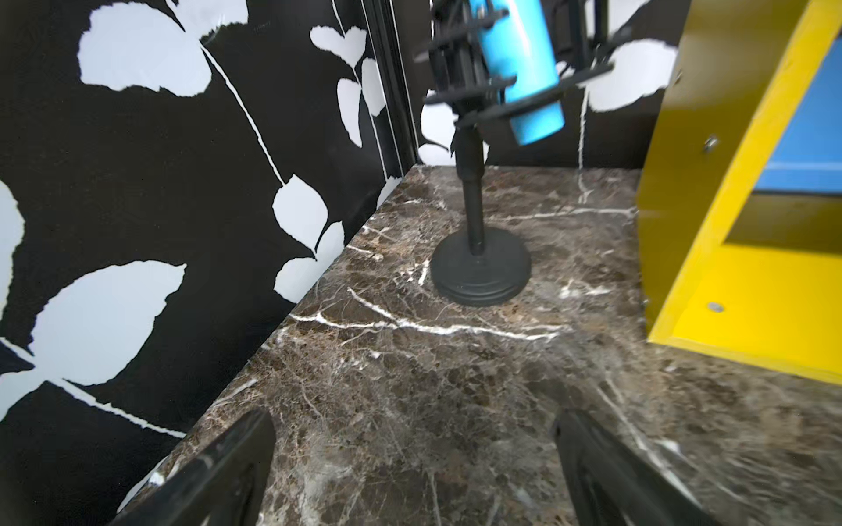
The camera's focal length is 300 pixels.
The side-to-side move that centers the gripper on the bright blue cylindrical toy microphone near (515, 42) is 0.052 meters to the right.
Moving straight along its axis, the tool tip reaches the level of the black round-based stand near (480, 265) after 0.207 meters.
Aligning the fingers with the bright blue cylindrical toy microphone near (515, 42), as seen in the wrist camera, takes a vertical move of 0.111 meters up.
The distance between the camera and the bright blue cylindrical toy microphone near (515, 42) comes out to 0.149 meters.
Measured left/right from the fingertips, the black round-based stand near (480, 265) sits 0.070 meters to the right.
